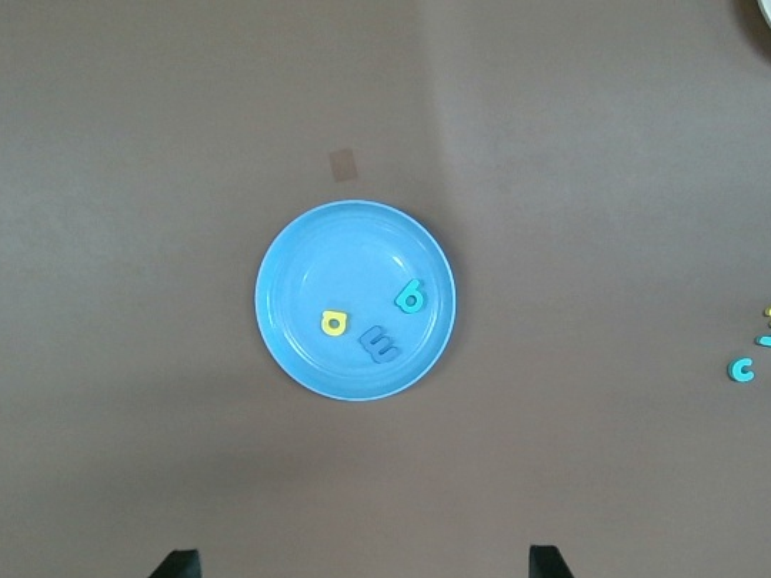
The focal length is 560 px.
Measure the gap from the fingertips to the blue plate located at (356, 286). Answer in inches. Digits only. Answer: 16
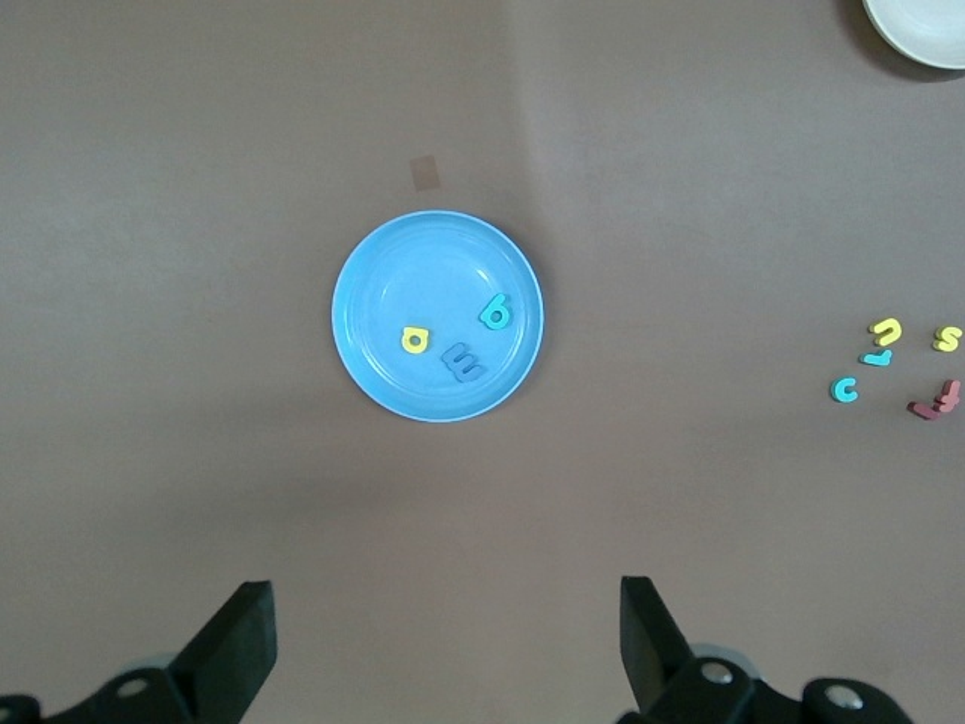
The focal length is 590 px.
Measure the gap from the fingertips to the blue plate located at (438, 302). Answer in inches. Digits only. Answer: 17
